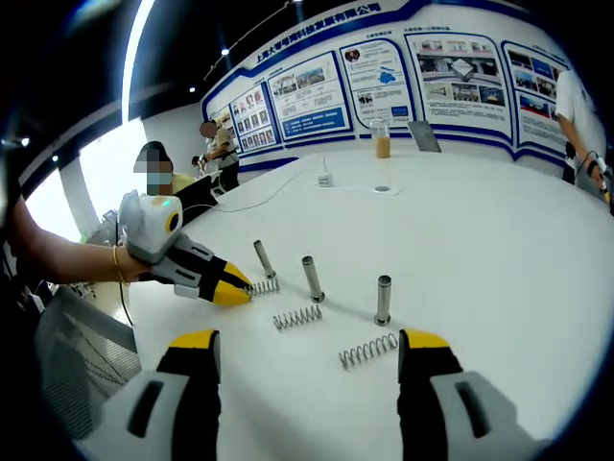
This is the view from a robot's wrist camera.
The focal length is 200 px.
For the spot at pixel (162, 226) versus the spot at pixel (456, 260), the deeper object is the spot at pixel (456, 260).
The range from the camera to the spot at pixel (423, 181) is 48.2 cm.
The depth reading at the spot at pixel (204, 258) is 24.5 cm.
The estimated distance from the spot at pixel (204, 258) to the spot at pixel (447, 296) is 30.4 cm.
